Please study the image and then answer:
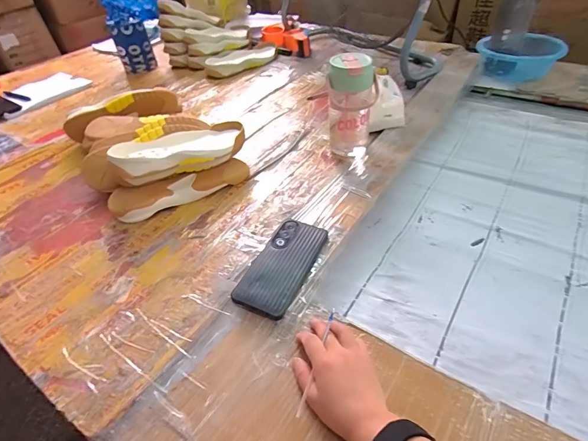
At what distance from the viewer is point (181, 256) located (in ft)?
1.879

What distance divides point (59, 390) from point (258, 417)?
9.27 inches

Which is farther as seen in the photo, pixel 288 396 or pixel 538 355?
pixel 538 355

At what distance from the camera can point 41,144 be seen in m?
0.887

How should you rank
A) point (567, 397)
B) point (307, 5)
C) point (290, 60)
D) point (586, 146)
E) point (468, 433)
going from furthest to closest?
point (307, 5)
point (290, 60)
point (586, 146)
point (567, 397)
point (468, 433)

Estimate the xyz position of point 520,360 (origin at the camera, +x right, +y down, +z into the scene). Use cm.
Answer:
(28.9, 17.8, 45.0)

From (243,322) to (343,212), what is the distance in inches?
9.76

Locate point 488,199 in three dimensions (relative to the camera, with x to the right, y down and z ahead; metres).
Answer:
(0.376, -0.040, 0.684)

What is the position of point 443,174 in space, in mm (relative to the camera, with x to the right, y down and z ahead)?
(316, -96, 750)

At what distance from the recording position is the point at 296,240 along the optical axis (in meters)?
0.543

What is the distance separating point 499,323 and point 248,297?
346mm

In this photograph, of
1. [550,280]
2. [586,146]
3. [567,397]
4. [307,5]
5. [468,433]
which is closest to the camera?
[468,433]

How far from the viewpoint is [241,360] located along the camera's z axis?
440mm

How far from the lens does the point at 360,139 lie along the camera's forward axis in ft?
2.281

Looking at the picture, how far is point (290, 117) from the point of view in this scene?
901 millimetres

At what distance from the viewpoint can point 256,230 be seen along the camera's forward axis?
60.3 centimetres

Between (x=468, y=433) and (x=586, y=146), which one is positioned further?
(x=586, y=146)

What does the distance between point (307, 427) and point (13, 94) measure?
1329 mm

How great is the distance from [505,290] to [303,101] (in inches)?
26.30

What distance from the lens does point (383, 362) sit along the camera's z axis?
1.401ft

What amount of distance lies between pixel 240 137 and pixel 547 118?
0.775 m

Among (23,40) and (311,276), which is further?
(23,40)

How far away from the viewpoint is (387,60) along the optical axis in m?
1.154
